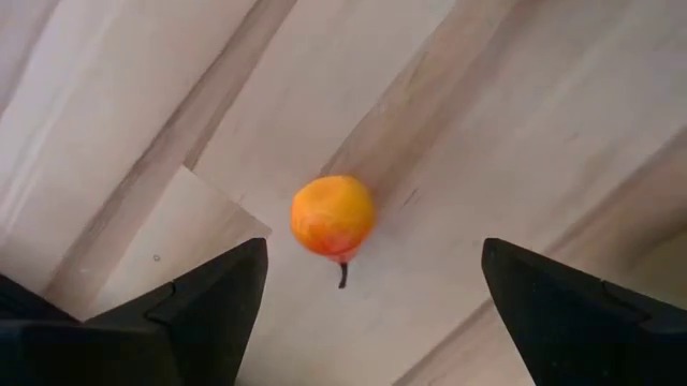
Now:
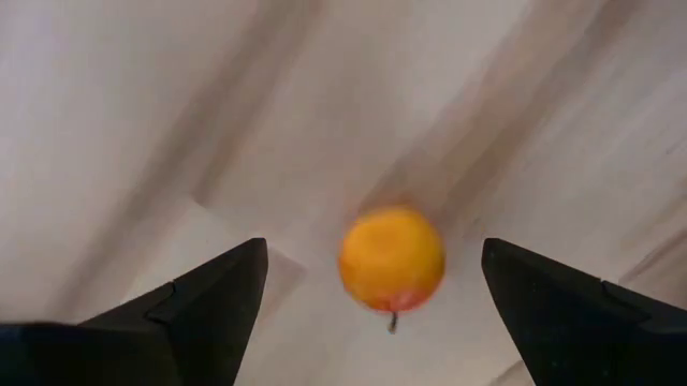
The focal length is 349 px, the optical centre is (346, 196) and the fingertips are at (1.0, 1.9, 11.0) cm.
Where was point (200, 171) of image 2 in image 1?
[192, 141]
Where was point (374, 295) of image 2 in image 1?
[317, 242]
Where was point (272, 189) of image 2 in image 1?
[247, 158]
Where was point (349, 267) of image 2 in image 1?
[297, 217]
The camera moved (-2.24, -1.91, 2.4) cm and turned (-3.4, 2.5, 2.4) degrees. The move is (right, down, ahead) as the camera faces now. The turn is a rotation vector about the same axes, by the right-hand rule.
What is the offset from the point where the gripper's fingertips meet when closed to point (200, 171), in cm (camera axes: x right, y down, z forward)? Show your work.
In image 1: (192, 141)
Lens distortion: small
Without the rotation = (192, 141) rotated by (3.4, -2.5, -2.4) degrees = (169, 125)
Parallax in y = 125 - 171 = -46 px
Pixels from centre = 125 - 196 = -71 px
Depth = (focal length * move down - pixels from centre * move ahead) / parallax = (349 * (-1.91) - (-71) * 2.4) / (-46) = (-666.59 - (-170.4)) / (-46) = -496.19 / (-46) = 10.8 cm
Right of the camera = (x - centre x) * depth / focal length = (200 - 346) * 10.8 / 349 = -4.5 cm
Down from the camera = (y - centre y) * depth / focal length = (171 - 196) * 10.8 / 349 = -0.8 cm
Offset = (right, down, depth) - fingertips = (-4.5, -0.8, 10.8) - (1.0, 1.9, 11.0) = (-5.5, -2.7, -0.2) cm
Between the fingers? no
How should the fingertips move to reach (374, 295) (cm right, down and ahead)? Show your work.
In image 1: (317, 242)
Lens distortion: small
Without the rotation = (317, 242) rotated by (3.4, -2.5, -2.4) degrees = (303, 223)
Parallax in y = 223 - 295 = -72 px
Pixels from centre = 223 - 196 = 27 px
Depth = (focal length * move down - pixels from centre * move ahead) / parallax = (349 * (-1.91) - 27 * 2.4) / (-72) = (-666.59 - 64.8) / (-72) = -731.39 / (-72) = 10.2 cm
Right of the camera = (x - centre x) * depth / focal length = (374 - 346) * 10.2 / 349 = 0.8 cm
Down from the camera = (y - centre y) * depth / focal length = (295 - 196) * 10.2 / 349 = 2.9 cm
Offset = (right, down, depth) - fingertips = (0.8, 2.9, 10.2) - (1.0, 1.9, 11.0) = (-0.2, 1.0, -0.8) cm
Between the fingers? yes
